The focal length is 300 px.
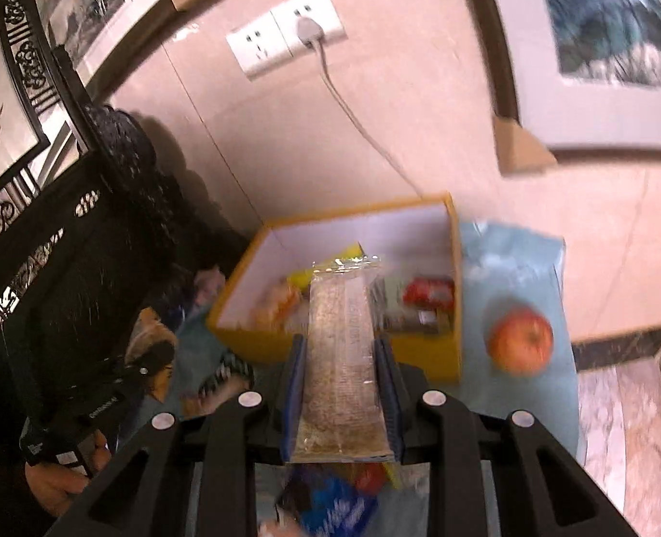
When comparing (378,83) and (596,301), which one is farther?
(596,301)

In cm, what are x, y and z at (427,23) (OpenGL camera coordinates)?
(12.2, 32.0, -27.4)

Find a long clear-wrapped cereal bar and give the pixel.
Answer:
(342,353)

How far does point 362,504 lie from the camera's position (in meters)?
0.225

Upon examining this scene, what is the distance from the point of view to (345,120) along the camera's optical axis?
1.364 ft

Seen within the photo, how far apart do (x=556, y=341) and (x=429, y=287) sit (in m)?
0.198

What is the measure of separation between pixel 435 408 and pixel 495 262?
41.0 centimetres

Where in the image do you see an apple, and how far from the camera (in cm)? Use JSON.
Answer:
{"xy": [520, 341], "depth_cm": 25.7}

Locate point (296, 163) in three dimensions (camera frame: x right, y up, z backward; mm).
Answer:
(-59, 182, -494)

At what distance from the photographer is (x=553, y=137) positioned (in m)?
0.302

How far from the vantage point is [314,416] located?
10.4cm

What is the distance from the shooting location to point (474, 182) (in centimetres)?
43.2

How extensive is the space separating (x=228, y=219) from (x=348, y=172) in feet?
1.017

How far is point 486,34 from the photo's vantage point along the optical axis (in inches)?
9.33

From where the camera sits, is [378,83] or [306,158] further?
[306,158]

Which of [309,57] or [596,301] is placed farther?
[596,301]

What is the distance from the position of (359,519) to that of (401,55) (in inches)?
21.79

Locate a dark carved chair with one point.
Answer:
(57,262)

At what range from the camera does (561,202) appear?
39.7 cm

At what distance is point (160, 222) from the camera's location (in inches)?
22.55
